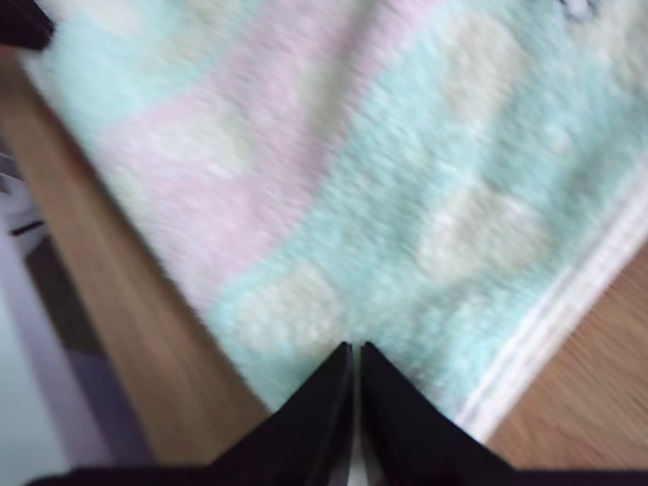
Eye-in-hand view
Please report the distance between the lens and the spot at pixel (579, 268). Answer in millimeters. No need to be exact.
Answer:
126 millimeters
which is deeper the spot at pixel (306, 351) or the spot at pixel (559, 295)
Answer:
The spot at pixel (306, 351)
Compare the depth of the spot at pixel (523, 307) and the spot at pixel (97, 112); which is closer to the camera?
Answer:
The spot at pixel (523, 307)
